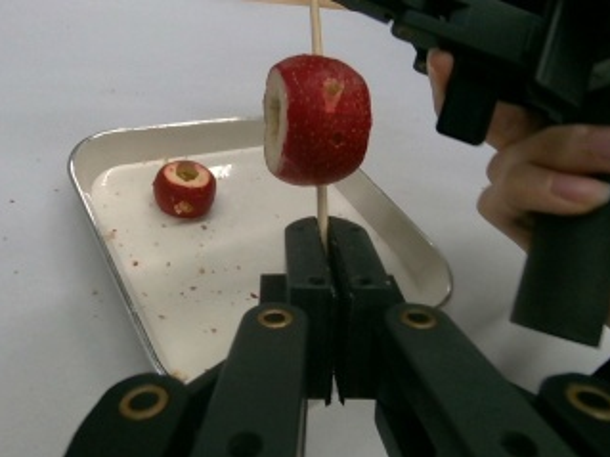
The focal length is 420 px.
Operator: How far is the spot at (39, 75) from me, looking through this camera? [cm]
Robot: Its depth is about 24.0 centimeters.
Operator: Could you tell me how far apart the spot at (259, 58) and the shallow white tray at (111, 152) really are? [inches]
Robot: Roughly 8.0 inches in a straight line.
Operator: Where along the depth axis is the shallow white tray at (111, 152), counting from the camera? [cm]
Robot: About 19.9 centimeters.
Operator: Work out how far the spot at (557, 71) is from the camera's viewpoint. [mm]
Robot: The camera is 123 millimeters from the spot at (557, 71).
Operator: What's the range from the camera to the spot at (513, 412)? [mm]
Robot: 50 millimeters from the camera.
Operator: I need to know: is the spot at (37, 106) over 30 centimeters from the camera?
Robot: nope
